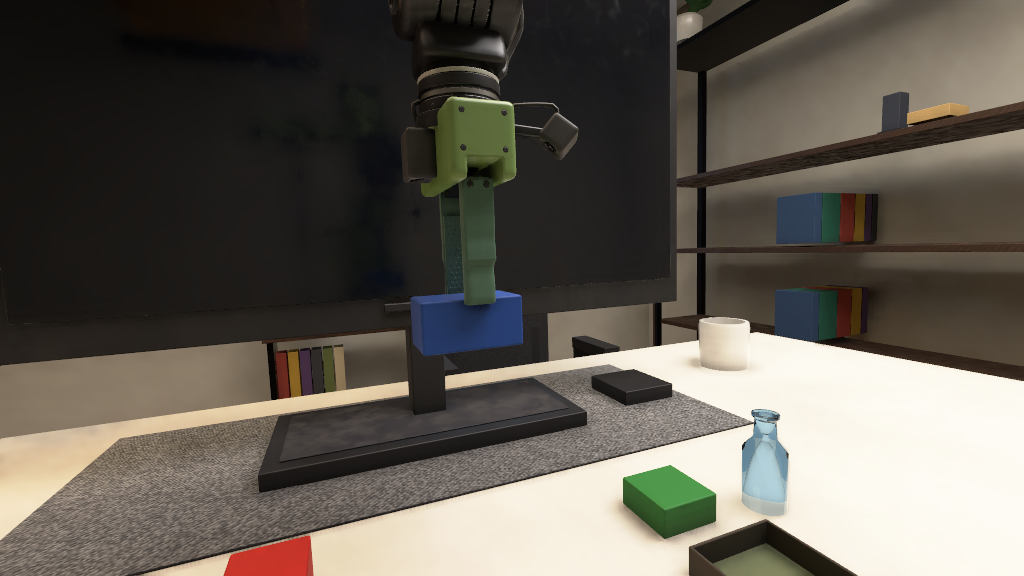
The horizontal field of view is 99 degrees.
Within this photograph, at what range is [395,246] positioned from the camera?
0.634 metres

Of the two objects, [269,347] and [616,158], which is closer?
[616,158]

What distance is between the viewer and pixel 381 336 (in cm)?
286.0

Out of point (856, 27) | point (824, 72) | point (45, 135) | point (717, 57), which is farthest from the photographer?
point (717, 57)

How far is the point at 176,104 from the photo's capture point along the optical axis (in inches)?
20.75

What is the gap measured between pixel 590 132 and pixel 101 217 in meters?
0.675

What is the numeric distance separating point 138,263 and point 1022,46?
270.4cm

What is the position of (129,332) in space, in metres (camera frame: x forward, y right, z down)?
(0.528, -0.461, 0.054)

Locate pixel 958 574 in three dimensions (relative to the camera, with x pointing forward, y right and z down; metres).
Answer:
(0.356, 0.363, 0.233)

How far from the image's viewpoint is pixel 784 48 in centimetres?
243.9

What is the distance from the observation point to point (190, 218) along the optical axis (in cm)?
54.0

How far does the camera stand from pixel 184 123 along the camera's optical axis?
20.92 inches

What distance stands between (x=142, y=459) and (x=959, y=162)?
2.729 m

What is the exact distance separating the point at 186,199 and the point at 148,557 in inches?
15.21

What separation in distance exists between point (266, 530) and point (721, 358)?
2.817 feet

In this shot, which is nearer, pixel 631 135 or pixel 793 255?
pixel 631 135

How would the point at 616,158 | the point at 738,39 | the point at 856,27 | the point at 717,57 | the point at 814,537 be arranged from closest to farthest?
1. the point at 814,537
2. the point at 616,158
3. the point at 856,27
4. the point at 738,39
5. the point at 717,57

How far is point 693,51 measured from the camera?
2.532m

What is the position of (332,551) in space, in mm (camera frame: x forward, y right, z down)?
(409, -167, 246)

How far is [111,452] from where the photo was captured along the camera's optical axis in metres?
0.631

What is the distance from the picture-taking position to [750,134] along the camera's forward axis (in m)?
2.670

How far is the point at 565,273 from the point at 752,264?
242.4 cm

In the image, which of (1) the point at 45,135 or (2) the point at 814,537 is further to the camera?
(1) the point at 45,135
